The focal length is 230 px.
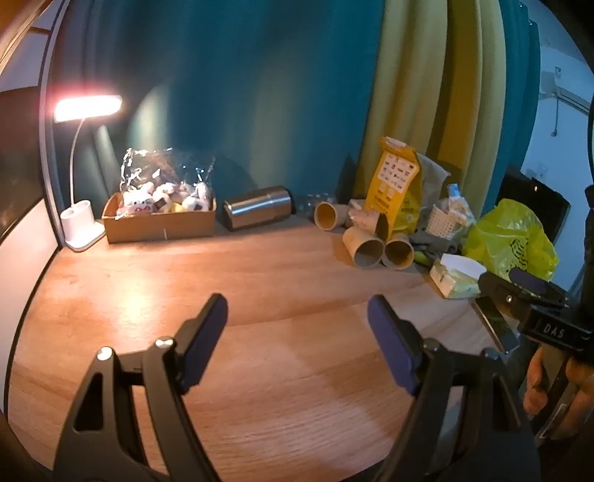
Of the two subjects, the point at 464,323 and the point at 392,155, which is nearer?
the point at 464,323

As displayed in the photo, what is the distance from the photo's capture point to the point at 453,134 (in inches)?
22.20

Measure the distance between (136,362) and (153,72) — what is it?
50.6 centimetres

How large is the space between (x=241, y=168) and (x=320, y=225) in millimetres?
251

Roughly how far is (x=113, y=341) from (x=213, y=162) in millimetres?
441

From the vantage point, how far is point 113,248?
0.36 metres

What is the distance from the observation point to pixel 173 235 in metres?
0.43

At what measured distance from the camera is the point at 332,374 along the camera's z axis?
0.26 meters

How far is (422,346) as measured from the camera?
0.230 feet

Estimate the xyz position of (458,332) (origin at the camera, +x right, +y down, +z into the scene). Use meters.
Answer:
(0.308, 0.173, 0.324)

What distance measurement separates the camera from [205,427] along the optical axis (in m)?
0.17

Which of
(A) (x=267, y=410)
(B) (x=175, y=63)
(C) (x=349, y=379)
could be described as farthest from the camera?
(B) (x=175, y=63)

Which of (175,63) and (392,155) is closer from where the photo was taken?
(175,63)

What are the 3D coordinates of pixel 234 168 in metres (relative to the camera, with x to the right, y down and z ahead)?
(-0.157, -0.185, 0.544)

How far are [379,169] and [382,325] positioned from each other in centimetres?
58.1

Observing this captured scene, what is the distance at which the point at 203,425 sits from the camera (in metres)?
0.17

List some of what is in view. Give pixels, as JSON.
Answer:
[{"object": "lit desk lamp", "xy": [79, 223]}]

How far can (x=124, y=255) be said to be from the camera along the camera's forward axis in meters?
0.36
